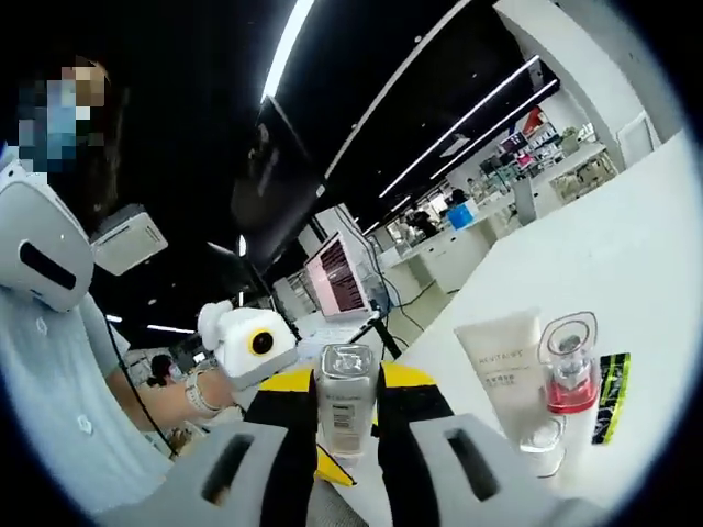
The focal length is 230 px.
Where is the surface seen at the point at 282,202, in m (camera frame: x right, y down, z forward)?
(-0.176, -0.162, 0.586)

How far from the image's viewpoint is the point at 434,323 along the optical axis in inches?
24.97

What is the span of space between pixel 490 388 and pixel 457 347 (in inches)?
13.93

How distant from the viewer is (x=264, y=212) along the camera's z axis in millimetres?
698

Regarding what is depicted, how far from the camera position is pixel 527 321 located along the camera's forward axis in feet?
0.32

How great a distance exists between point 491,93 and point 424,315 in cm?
432.9

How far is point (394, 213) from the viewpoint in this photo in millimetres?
5498

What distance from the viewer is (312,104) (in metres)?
2.17

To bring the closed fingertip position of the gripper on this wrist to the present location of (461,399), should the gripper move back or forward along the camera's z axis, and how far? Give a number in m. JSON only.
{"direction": "forward", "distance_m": 0.152}

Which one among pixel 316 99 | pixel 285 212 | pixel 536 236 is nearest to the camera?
pixel 285 212

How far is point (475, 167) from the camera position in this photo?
475.1 centimetres

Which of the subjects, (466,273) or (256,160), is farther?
(466,273)

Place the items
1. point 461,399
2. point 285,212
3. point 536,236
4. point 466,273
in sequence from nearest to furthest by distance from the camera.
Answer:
1. point 461,399
2. point 285,212
3. point 536,236
4. point 466,273

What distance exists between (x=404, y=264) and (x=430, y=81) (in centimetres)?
297.1

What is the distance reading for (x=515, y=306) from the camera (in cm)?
40.6

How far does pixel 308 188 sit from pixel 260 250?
44.8 centimetres

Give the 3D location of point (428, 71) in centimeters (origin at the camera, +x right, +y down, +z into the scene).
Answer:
(107.7, -257.7, 217.7)

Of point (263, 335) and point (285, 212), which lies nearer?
point (263, 335)

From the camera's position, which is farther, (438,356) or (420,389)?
(438,356)

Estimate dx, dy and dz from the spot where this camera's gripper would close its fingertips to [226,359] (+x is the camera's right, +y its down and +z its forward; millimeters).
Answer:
(-114, 26, 36)

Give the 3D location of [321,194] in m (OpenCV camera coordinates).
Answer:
(-0.057, -0.142, 0.465)

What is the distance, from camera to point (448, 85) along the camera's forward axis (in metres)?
2.54

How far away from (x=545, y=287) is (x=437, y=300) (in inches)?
111.34

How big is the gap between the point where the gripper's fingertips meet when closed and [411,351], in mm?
484

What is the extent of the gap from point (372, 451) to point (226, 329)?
28.9 centimetres

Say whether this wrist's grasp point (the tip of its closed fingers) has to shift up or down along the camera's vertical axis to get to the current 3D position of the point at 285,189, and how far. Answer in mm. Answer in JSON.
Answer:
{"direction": "up", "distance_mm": 243}

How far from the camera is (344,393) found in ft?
0.30
